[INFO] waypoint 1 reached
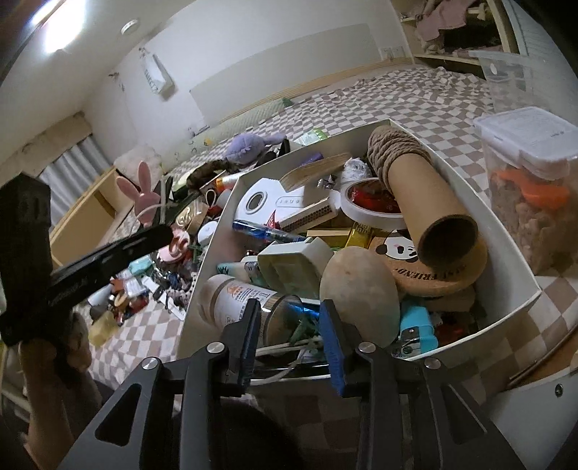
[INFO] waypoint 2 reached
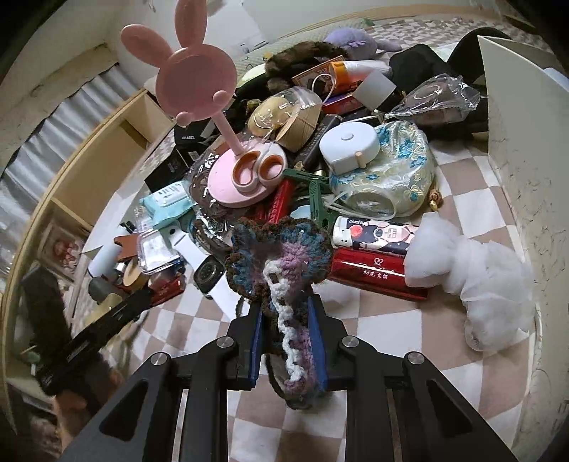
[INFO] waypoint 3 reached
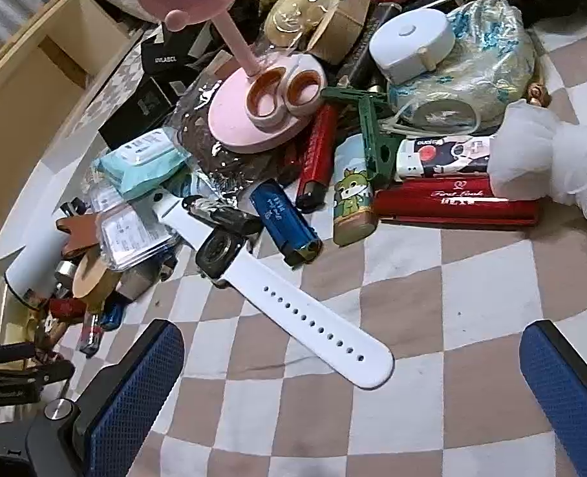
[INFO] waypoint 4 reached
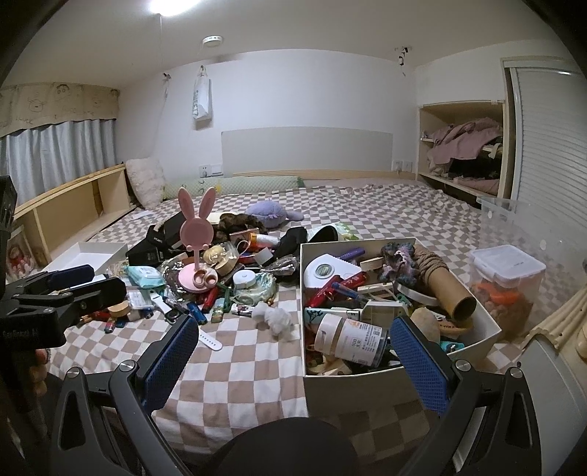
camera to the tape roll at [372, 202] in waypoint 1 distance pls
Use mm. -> Approximately 193 millimeters.
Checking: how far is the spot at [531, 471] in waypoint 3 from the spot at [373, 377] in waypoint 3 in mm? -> Approximately 73 millimeters.
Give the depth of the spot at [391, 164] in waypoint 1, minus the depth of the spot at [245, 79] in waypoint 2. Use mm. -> -165 millimeters.
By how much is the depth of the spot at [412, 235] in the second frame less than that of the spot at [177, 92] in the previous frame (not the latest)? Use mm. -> 303 millimeters.
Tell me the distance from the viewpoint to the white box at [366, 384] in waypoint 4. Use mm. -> Approximately 197 millimeters.
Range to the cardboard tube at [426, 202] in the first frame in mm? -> Approximately 110 millimeters.
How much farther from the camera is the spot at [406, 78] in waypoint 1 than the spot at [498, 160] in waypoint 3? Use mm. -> 599 millimeters.
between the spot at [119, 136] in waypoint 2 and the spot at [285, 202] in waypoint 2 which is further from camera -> The spot at [119, 136] in waypoint 2.
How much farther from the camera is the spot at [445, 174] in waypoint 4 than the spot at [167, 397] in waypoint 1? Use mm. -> 1136 millimeters.
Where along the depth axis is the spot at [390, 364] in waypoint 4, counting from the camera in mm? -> Approximately 223 millimeters.
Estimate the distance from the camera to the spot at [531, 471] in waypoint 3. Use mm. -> Approximately 95 millimeters.
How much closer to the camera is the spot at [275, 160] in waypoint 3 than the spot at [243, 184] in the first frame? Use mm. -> 66 millimeters.
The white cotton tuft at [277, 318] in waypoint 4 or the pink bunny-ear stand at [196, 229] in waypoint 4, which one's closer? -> The white cotton tuft.
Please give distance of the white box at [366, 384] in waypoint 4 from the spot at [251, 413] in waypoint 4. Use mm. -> Approximately 167 millimeters.
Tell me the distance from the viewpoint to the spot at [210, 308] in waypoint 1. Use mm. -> Approximately 165 millimeters.
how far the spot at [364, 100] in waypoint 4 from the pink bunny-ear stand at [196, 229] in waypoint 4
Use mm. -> Approximately 1408 millimeters.
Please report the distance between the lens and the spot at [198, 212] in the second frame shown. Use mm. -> Approximately 258 millimeters.
